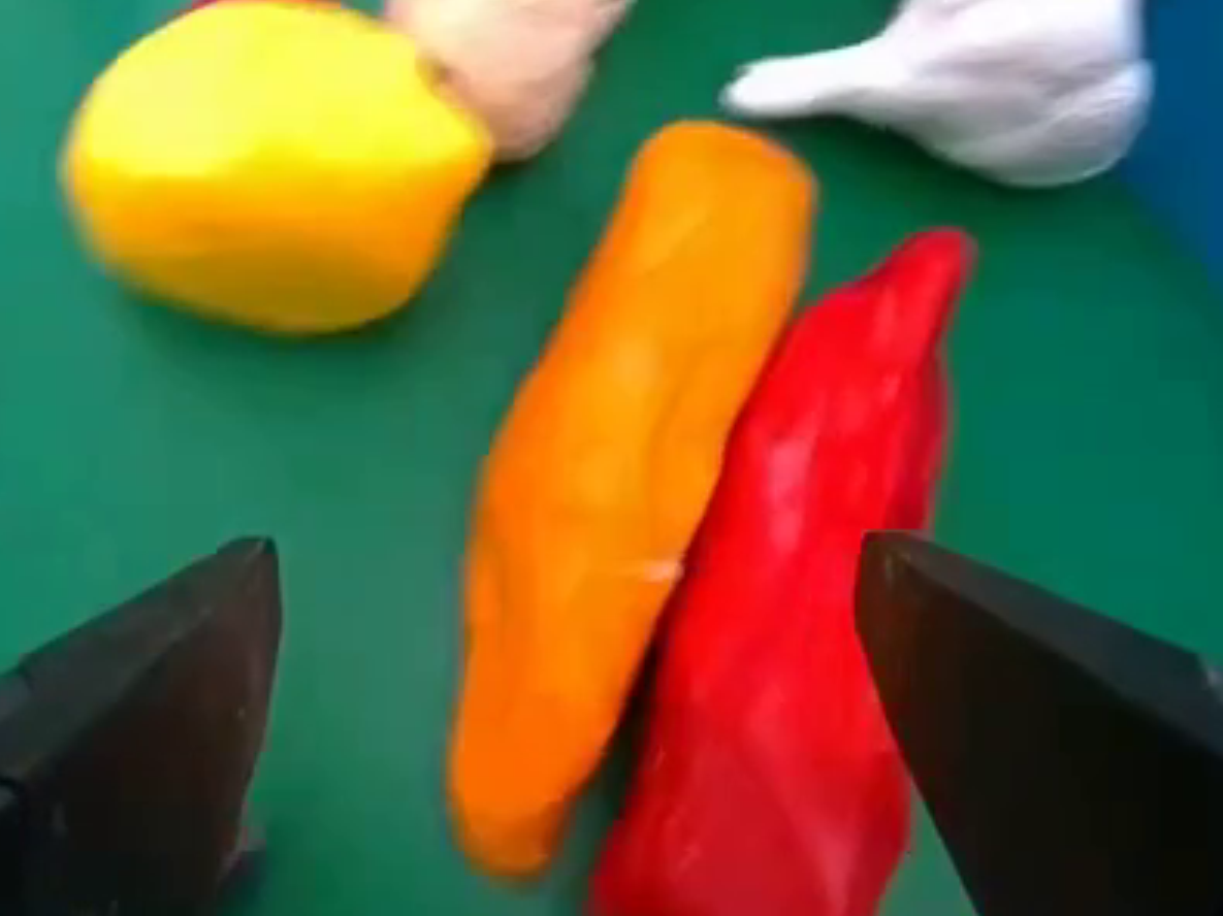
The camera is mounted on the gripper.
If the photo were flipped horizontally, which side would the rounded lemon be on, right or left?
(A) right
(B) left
A

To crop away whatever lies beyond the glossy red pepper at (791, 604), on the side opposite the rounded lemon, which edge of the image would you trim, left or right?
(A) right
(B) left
A

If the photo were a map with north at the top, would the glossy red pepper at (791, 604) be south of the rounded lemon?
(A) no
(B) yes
B

